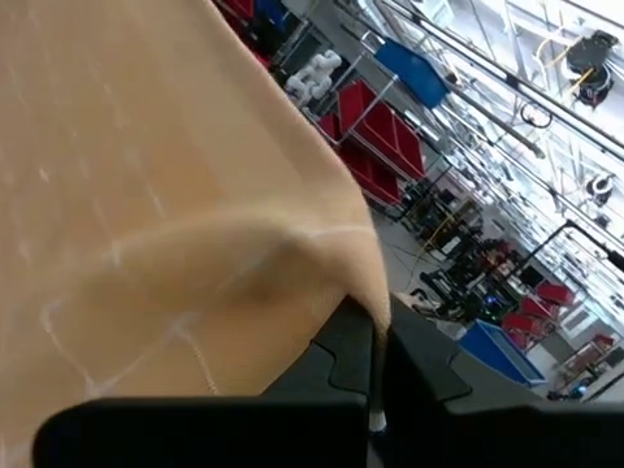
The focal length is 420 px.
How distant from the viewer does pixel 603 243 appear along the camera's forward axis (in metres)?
3.63

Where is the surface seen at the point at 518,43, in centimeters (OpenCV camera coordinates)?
(206.7, -190.9, 410.3)

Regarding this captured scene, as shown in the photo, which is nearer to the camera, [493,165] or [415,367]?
[415,367]

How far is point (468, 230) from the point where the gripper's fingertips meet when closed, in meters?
4.27

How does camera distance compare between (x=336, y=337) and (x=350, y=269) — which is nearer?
(x=336, y=337)

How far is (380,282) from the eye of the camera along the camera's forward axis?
0.326 ft

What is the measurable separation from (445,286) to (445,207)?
952 mm

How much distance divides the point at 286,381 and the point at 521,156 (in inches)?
184.10

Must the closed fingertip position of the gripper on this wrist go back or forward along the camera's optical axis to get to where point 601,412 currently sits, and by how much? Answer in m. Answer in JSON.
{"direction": "back", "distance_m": 0.074}

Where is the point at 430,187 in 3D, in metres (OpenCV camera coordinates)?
(1.268, -0.490, 4.420)

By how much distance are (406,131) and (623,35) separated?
1.91 m

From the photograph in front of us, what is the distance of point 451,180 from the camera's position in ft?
14.36

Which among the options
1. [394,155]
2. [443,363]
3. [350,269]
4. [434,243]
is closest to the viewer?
[443,363]

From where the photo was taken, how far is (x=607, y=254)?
142.26 inches

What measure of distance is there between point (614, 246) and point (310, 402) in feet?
14.55

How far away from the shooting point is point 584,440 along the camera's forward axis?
0.112 ft

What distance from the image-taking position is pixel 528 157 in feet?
13.50

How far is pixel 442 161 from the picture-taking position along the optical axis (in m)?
4.44

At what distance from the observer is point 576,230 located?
380.0 cm

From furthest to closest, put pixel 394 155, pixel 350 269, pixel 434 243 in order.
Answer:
1. pixel 434 243
2. pixel 394 155
3. pixel 350 269

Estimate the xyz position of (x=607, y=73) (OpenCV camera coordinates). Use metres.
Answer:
(2.565, -1.392, 3.505)

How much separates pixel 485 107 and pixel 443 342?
15.579 feet

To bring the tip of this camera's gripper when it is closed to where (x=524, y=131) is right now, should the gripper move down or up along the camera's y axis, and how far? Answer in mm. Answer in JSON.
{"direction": "up", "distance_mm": 1043}

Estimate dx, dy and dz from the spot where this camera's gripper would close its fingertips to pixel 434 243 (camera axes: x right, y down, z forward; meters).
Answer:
(1.217, 0.079, 4.048)

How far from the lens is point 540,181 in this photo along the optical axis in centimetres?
406.3

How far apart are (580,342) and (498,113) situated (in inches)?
91.21

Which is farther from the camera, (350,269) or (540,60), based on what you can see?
(540,60)
